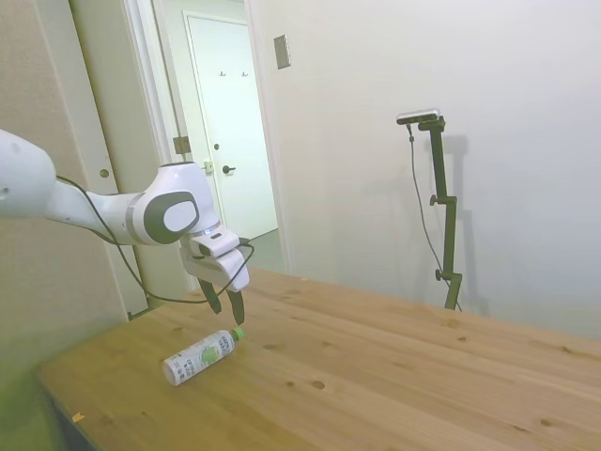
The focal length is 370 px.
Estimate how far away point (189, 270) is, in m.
0.810
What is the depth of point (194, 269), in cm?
78.7
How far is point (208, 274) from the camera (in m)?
0.752
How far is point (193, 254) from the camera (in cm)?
70.8
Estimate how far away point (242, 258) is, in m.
0.699
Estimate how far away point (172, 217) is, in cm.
61.4
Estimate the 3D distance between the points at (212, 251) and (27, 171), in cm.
30.4
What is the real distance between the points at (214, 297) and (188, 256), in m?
0.109
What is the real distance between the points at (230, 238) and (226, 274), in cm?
6.8
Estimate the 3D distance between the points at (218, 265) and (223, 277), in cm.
2.5
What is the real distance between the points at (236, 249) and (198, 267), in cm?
11.9
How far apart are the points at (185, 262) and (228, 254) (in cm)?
16.8
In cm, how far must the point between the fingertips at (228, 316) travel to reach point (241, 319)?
4.9
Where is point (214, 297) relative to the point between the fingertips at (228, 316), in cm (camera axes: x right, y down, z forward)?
-3.4, -3.8, 1.6
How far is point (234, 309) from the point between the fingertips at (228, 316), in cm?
6.7
